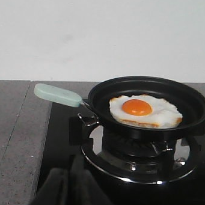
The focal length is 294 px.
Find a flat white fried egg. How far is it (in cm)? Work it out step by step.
Location: (146, 112)
Edges: (110, 108), (181, 113)
Apparent size = sqrt((181 - 110)^2 + (113 - 108)^2) = 71 px
Physical size ≈ 9.8 cm
Depth = focal length * physical size / apparent size = 294 * 9.8 / 71 = 40.6 cm
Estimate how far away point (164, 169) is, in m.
0.403
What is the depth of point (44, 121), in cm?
54.5
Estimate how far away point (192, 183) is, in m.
0.400
